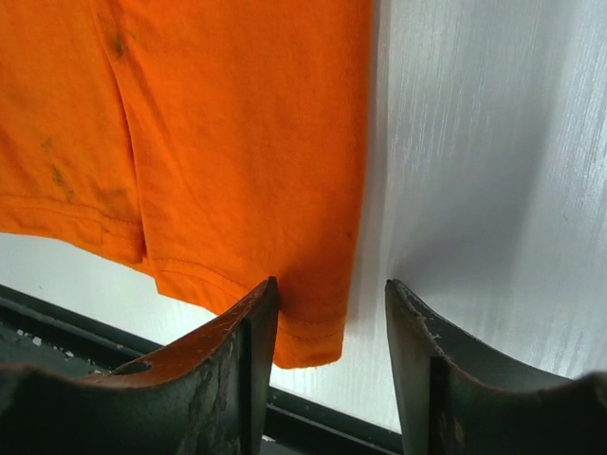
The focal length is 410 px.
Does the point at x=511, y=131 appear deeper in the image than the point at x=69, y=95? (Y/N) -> N
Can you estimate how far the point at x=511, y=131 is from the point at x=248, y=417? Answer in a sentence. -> Between the point at x=248, y=417 and the point at x=511, y=131, the distance is 9.9 cm.
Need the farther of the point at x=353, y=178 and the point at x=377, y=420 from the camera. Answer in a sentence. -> Between the point at x=353, y=178 and the point at x=377, y=420, the greater distance from the camera belongs to the point at x=377, y=420.
